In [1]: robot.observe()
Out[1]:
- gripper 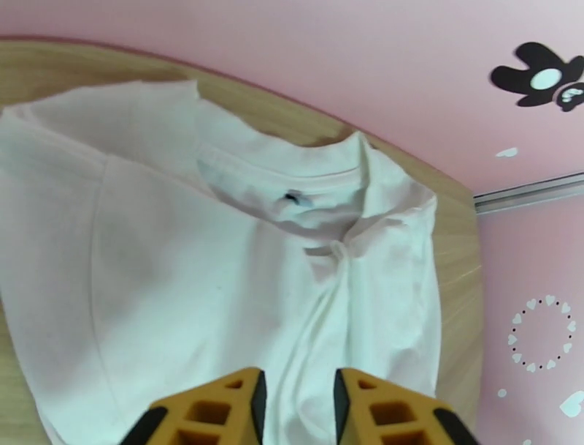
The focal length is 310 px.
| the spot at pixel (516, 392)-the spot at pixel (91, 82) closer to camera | spot at pixel (91, 82) |
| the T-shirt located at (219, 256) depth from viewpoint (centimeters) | 14.6 |
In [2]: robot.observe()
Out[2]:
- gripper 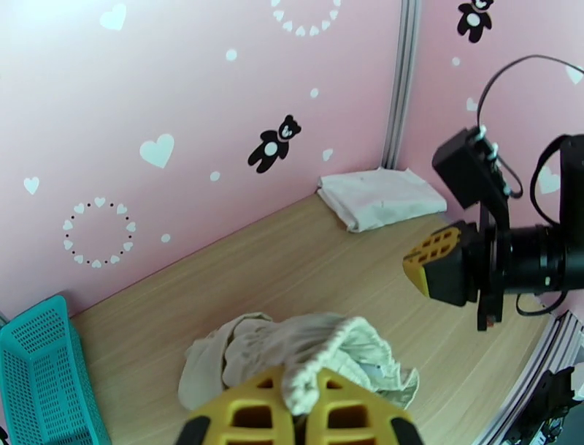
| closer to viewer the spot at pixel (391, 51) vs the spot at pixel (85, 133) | spot at pixel (85, 133) |
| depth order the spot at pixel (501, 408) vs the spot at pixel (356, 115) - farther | spot at pixel (356, 115) |
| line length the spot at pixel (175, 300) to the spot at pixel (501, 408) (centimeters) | 71.0 |
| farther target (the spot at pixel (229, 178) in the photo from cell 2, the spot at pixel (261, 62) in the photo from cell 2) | spot at pixel (229, 178) in the photo from cell 2 |
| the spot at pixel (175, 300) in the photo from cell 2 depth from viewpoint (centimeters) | 59.7 |
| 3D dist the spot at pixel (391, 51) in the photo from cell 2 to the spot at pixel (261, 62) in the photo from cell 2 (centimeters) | 38.0 |
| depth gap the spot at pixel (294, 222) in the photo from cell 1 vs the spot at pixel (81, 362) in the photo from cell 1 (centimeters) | 9.3 |
